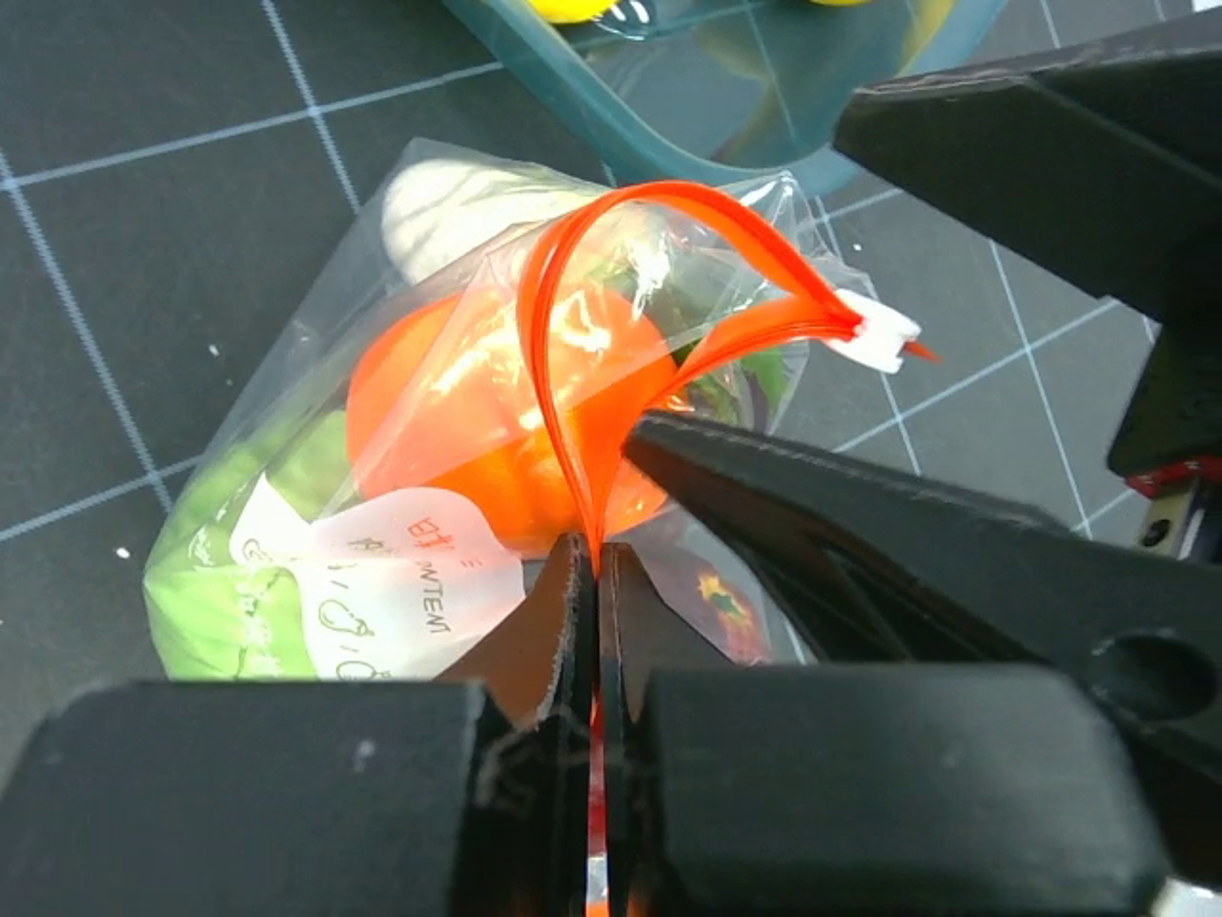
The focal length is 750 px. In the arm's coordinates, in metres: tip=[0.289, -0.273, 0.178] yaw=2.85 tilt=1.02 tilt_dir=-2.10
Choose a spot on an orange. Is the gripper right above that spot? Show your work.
Orange: pixel (443, 415)
Spot straight below the gripper: (453, 543)
Error right in the image: about -0.029 m
Error up in the image: about 0.028 m
Image right, in the arm's axes = (cos(yaw), sin(yaw)) = (cos(2.85), sin(2.85)) = (-0.958, 0.287)
Image up, in the arm's axes = (-sin(yaw), cos(yaw)) = (-0.287, -0.958)
Move = error right * image right + error up * image up = -0.029 * (-0.958, 0.287) + 0.028 * (-0.287, -0.958) = (0.020, -0.035) m
Goal = tip + move = (0.289, -0.273) + (0.020, -0.035) = (0.309, -0.308) m
Length of the move = sqrt(0.020^2 + (-0.035)^2) = 0.040 m
Lined up (within 0.02 m)? 0.040 >= 0.02, so no
